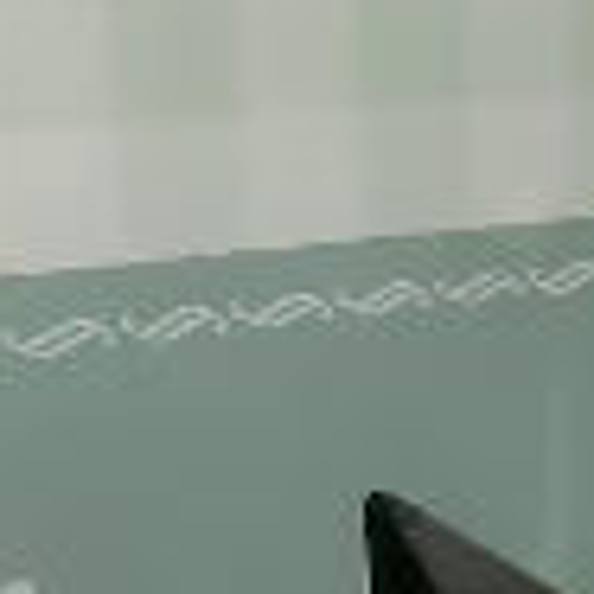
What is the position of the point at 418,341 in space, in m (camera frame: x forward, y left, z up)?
(0.476, -0.037, -0.014)

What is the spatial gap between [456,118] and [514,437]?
103mm

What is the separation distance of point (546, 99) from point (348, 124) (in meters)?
0.073

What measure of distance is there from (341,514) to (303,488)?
16 mm

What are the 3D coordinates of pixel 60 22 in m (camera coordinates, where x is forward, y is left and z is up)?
(0.416, 0.064, 0.075)

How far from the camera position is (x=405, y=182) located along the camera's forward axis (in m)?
0.471

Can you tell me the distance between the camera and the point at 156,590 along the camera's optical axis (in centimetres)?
43.8

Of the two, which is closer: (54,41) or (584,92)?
(54,41)

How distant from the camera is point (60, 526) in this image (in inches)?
16.69

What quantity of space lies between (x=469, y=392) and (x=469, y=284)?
0.112 feet

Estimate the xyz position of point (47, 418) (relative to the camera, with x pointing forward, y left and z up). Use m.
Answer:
(0.421, 0.069, -0.034)

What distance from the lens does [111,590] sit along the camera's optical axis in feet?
1.416

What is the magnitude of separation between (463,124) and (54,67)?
0.438ft

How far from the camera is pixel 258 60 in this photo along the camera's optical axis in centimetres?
44.5

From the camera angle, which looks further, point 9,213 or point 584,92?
point 584,92

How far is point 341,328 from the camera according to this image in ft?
1.521

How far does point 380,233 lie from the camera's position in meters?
0.468

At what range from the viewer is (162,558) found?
1.440 feet

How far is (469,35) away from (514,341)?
97 mm

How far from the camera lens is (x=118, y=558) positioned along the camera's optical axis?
432 mm
